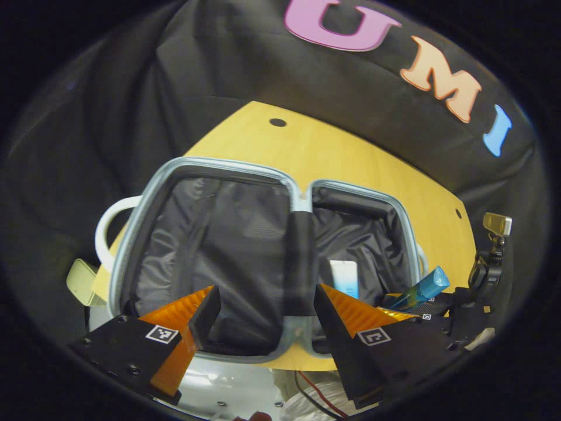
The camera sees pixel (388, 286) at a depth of 0.287 m.
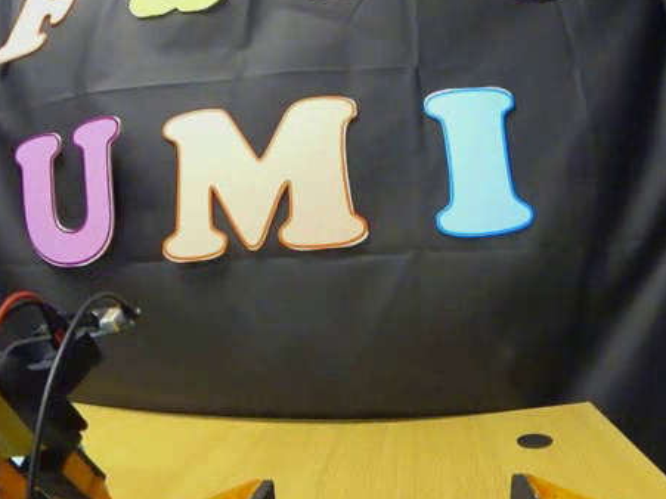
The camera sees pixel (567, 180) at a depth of 0.756 m.
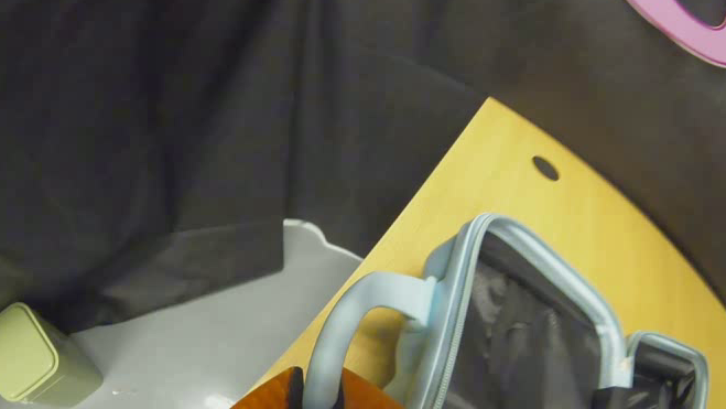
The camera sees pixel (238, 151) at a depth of 0.674 m.
